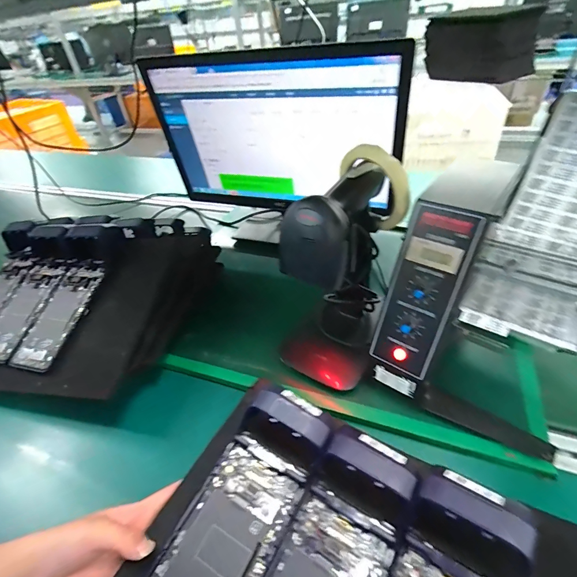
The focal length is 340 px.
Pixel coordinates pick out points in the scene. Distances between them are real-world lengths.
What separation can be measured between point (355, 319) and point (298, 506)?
247 mm

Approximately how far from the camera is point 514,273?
0.334 m

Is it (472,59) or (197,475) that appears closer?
(197,475)

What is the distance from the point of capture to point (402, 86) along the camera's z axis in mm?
445

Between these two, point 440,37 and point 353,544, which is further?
point 440,37

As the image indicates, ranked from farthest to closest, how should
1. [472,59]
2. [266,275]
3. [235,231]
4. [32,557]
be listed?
[472,59] → [235,231] → [266,275] → [32,557]

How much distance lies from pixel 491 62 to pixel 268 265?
137.7 centimetres

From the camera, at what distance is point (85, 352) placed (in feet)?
1.411

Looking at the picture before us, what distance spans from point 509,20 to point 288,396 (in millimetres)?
1574

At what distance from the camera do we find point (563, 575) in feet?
0.833

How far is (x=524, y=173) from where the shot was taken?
0.349 meters

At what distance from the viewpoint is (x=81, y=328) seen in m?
0.450

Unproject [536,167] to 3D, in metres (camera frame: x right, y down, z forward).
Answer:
(0.251, -0.123, 0.343)

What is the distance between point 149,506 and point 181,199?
0.735m

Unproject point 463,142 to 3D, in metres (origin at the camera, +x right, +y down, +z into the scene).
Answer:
(0.605, -0.503, 1.170)

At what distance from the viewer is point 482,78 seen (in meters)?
1.418

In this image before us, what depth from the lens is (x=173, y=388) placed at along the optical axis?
1.522 feet

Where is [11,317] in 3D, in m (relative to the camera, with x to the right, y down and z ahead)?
(-0.405, 0.042, 0.495)

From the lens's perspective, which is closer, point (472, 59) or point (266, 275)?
point (266, 275)

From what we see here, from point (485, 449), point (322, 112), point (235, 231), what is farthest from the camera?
point (235, 231)

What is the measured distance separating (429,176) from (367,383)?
41.16 inches

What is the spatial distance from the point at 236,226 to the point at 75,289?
0.355m

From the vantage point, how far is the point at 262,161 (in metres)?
0.617
